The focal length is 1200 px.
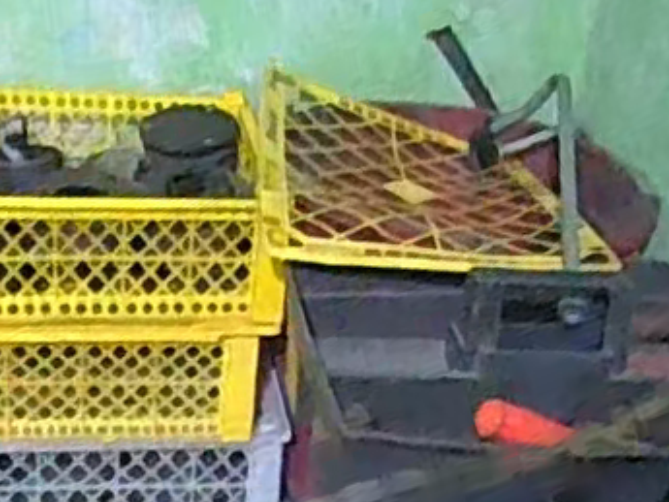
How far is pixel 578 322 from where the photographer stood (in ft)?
3.058

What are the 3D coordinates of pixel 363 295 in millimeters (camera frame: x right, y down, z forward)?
(24, 37, 966)

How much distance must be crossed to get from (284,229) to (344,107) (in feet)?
1.024

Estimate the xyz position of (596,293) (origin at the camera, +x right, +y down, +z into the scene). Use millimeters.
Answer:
(204, 34, 929)

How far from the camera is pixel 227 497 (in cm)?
123.1

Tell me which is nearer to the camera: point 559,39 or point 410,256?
point 410,256

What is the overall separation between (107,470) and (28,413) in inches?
4.07

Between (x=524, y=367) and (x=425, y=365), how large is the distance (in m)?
0.078

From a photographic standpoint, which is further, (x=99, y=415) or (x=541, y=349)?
(x=99, y=415)

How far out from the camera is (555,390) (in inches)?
36.35

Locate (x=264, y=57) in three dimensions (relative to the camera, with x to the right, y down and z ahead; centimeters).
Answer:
(-7.5, -20.9, 131.2)

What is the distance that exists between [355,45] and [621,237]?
349mm

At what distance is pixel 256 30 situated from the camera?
1301 mm

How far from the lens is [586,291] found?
930mm

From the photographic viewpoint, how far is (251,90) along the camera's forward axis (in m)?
1.321

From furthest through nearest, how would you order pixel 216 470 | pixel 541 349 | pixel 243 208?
pixel 216 470 → pixel 243 208 → pixel 541 349

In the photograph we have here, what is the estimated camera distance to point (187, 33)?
1298 mm

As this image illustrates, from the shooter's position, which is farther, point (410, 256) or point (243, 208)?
point (243, 208)

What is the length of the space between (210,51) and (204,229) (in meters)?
0.302

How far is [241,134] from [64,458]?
368 millimetres

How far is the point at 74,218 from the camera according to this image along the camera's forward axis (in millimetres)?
1058

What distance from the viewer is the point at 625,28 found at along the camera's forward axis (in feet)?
4.167

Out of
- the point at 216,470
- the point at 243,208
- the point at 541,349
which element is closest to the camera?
the point at 541,349
